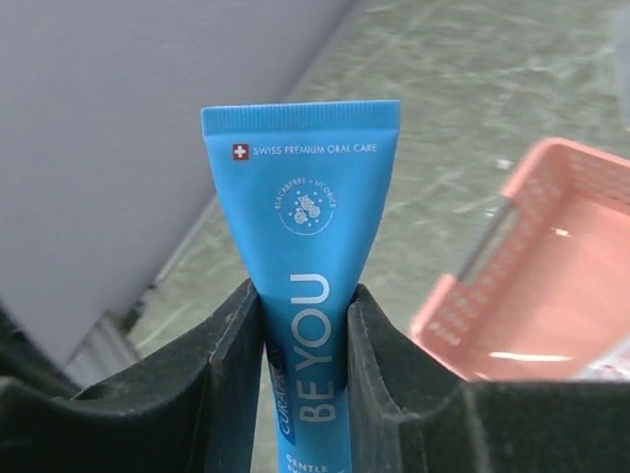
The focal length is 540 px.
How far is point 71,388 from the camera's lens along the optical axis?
288 mm

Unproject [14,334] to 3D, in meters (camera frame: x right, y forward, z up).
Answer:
(-0.163, 0.291, -0.053)

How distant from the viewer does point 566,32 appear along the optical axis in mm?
567

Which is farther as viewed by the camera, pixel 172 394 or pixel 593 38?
pixel 593 38

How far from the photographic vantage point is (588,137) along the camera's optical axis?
508mm

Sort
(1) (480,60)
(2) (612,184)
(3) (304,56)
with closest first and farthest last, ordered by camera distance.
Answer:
(2) (612,184) < (1) (480,60) < (3) (304,56)

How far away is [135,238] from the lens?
29.97 inches

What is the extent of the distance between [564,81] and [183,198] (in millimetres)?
520

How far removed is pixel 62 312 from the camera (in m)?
0.74

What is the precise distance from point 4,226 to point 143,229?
176 mm

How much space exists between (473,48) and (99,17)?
437 millimetres

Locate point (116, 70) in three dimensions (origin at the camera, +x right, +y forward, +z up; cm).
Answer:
(-24.1, 64.5, 20.1)

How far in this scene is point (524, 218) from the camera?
46.2 centimetres

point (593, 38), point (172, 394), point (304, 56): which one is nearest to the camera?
point (172, 394)

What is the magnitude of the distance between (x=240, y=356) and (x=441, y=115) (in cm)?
55.8

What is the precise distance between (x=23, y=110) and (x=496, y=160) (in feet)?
1.72

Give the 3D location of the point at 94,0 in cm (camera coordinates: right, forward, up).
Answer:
(-24.9, 59.7, 26.5)

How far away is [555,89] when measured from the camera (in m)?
0.55

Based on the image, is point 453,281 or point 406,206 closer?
point 453,281

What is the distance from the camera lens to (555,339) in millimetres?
449

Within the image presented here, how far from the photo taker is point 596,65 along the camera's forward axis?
1.745 feet

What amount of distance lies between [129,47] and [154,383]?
2.125 feet
